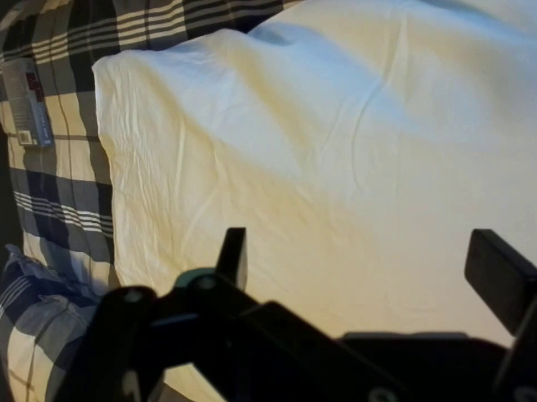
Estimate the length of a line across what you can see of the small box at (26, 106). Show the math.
True size ≈ 17.8 cm
Edge pixels: (16, 59), (35, 146)
Apparent size = √((35 - 16)² + (146 - 59)²) = 89 px
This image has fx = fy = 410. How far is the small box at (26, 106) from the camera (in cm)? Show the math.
Distance = focal length · true size / apparent size = 410 · 17.8 / 89 = 82.0 cm
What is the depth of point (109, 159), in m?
0.616
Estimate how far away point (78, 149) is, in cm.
77.5
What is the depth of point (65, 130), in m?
0.795
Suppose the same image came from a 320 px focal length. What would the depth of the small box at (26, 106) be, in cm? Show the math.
Distance = focal length · true size / apparent size = 320 · 17.8 / 89 = 64.0 cm
